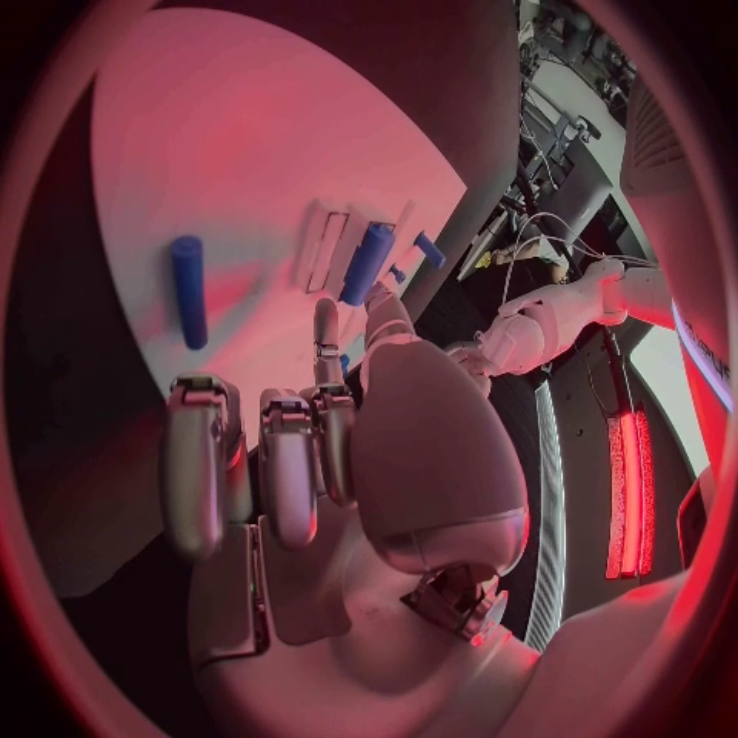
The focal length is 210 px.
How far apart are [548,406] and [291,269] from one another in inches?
135.15

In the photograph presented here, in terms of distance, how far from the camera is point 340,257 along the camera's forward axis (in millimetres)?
141

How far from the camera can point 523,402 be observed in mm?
2153

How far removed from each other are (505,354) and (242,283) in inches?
14.20

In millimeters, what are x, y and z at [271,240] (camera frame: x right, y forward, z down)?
(-53, 104, -59)

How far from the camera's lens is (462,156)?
0.182 meters

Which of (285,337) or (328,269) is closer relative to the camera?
(328,269)

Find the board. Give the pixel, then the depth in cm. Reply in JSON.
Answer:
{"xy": [232, 171], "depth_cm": 6.2}

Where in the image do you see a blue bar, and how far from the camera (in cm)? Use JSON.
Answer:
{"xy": [188, 291], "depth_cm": 6.8}

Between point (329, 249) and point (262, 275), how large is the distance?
4.7cm

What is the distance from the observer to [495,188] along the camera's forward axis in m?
0.372

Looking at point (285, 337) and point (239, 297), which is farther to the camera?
point (285, 337)

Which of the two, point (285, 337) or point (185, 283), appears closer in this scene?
point (185, 283)

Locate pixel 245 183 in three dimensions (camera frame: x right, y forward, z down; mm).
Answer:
(-53, 70, -67)

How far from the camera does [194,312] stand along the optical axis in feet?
0.253

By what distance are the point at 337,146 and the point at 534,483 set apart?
97.82 inches

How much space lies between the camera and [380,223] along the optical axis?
138 mm

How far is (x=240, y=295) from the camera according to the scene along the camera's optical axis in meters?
0.113

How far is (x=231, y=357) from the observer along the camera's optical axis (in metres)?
0.141
